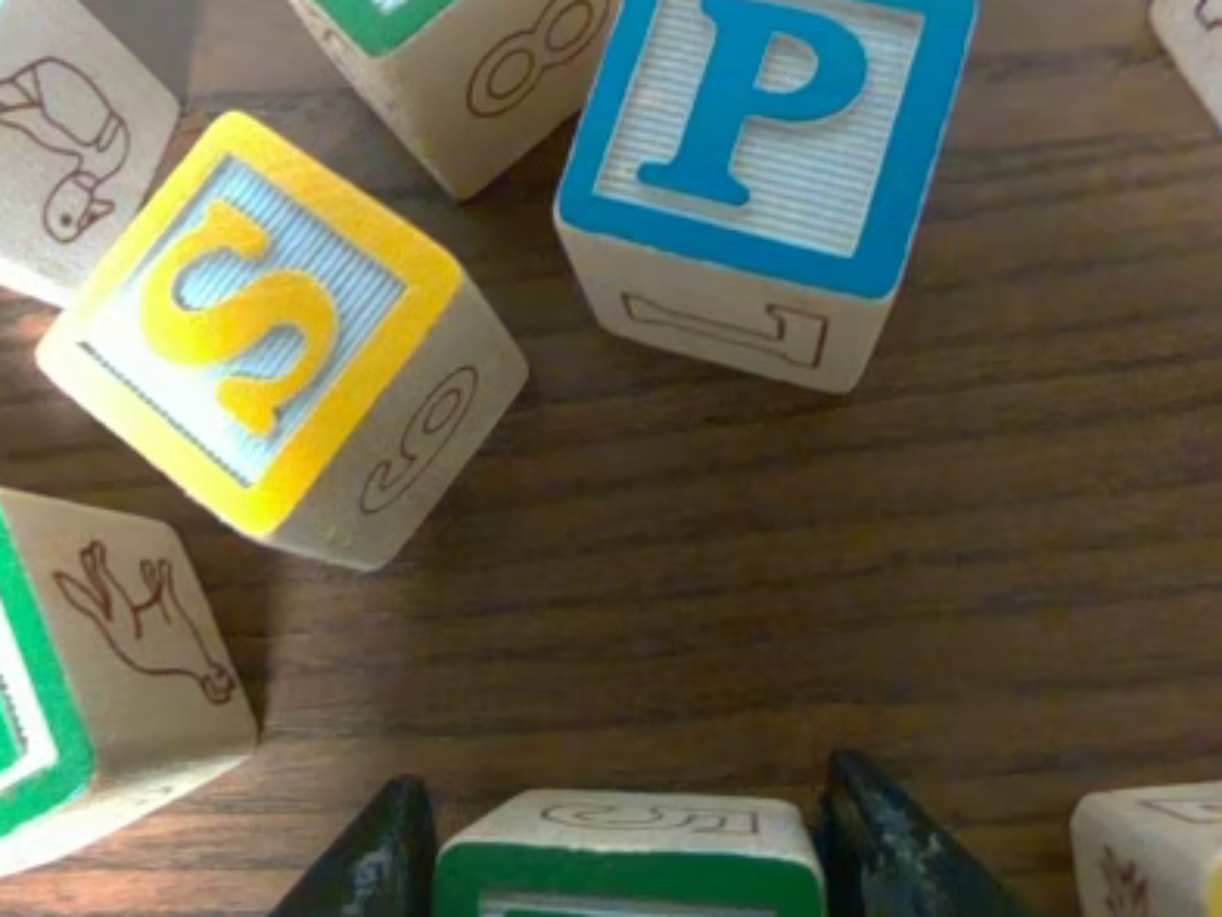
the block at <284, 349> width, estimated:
39 mm
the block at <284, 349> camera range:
88 mm
